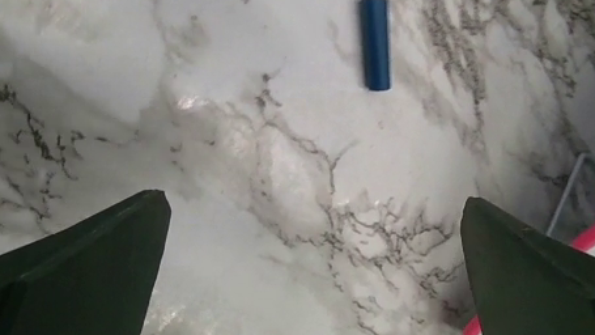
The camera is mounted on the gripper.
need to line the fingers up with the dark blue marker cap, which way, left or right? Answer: I'd say right.
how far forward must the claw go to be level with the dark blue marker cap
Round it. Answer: It's 11 cm.
